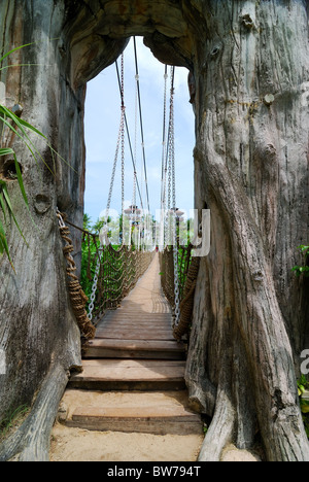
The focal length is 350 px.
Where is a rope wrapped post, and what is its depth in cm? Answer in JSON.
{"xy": [75, 283], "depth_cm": 372.0}
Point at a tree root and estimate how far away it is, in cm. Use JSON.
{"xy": [218, 429], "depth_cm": 283.9}
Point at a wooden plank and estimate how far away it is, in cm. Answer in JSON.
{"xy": [137, 419], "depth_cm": 314.7}
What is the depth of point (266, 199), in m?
3.246
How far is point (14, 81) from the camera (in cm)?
345.6
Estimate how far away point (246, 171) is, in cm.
331.0
